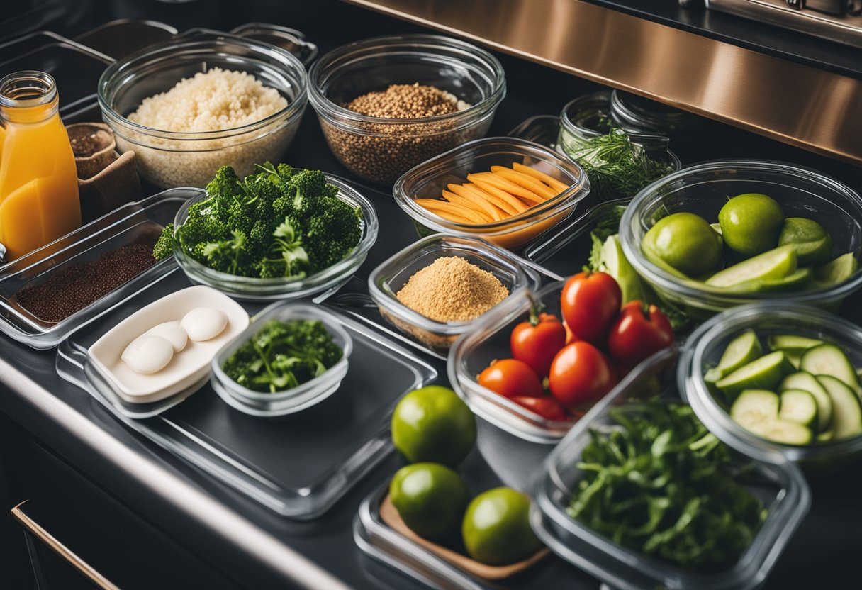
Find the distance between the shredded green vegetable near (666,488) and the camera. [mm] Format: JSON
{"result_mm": 811}
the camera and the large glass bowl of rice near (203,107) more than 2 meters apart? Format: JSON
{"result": false}
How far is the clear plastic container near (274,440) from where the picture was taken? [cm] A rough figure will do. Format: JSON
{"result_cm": 93}
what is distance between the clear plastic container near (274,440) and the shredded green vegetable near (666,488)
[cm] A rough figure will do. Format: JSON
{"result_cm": 30}
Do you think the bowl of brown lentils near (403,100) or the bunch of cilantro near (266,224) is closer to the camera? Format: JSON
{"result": "bunch of cilantro"}
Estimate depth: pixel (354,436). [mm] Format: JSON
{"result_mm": 937}
